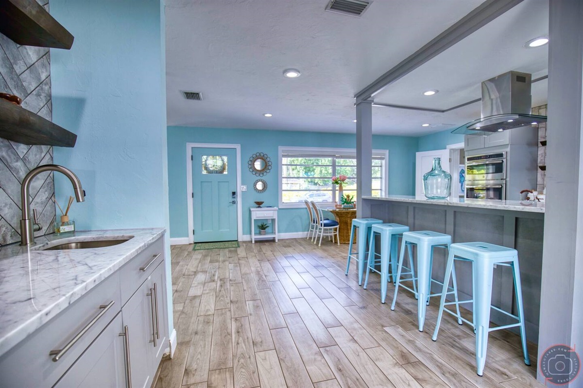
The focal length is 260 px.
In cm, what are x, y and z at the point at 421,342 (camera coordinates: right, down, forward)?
(97, 110, 192)

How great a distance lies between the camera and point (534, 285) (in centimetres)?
186

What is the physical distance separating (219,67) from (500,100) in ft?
9.22

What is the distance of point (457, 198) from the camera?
8.58 feet

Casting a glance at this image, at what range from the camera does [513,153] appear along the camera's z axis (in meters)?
4.00

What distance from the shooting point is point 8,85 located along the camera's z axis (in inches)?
50.9

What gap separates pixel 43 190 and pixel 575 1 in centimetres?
307

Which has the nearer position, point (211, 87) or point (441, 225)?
point (441, 225)

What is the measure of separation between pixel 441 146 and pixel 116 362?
21.5 ft

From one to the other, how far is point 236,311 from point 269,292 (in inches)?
20.0

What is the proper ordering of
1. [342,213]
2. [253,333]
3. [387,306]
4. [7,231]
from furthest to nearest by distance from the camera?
1. [342,213]
2. [387,306]
3. [253,333]
4. [7,231]

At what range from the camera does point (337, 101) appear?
12.3 ft

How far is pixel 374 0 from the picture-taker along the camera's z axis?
1.71 m

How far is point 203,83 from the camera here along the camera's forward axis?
303 centimetres

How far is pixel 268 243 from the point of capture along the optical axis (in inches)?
211

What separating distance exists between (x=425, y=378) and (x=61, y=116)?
9.14 ft

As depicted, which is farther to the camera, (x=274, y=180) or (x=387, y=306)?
(x=274, y=180)

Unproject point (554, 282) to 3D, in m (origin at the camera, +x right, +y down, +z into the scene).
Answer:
(1.44, 0.49, 1.41)

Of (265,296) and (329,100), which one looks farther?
(329,100)

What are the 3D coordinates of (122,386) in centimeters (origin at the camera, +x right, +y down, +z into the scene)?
(-67, 76, 102)

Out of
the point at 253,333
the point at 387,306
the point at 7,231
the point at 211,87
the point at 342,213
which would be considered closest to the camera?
the point at 7,231

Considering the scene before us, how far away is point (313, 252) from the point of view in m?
4.54

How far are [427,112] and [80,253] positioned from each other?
15.9ft
